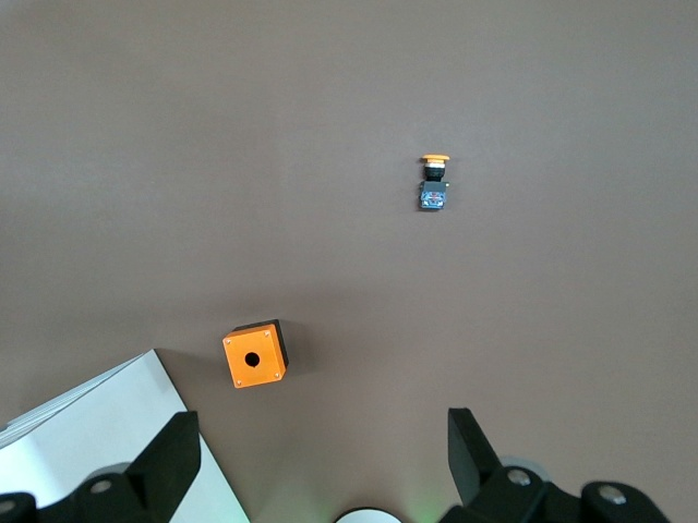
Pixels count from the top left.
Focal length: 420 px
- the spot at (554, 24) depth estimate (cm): 59.4
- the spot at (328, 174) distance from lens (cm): 63.3
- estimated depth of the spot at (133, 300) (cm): 67.0
